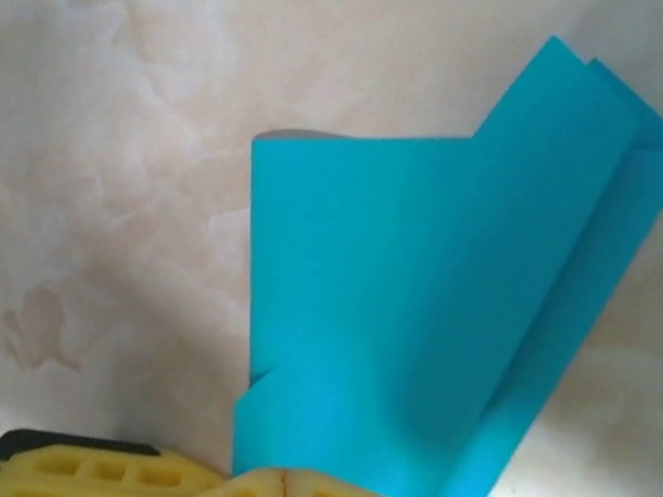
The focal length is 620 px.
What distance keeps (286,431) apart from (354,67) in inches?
3.00

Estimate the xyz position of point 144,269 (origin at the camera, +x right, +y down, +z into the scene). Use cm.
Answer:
(-4.9, 0.5, 15.8)

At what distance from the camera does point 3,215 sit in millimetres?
196

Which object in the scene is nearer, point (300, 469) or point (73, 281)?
point (300, 469)

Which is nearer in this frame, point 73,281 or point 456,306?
point 456,306

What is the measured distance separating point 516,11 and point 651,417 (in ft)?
0.212

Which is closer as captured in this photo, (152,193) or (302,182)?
(302,182)

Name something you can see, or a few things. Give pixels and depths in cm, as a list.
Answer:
- paper (404, 310): 11.2 cm

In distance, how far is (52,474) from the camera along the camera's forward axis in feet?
0.448

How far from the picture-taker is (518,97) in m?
0.098

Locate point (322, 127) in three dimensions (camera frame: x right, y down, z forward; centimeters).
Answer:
(-0.2, -2.4, 12.2)

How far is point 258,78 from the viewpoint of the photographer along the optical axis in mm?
129

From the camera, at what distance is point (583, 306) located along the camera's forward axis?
96 mm

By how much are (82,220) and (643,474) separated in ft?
0.478

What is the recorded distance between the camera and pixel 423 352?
0.362ft

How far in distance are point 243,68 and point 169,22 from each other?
2.6 cm

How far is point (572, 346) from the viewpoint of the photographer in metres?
0.099

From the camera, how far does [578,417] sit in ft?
0.331
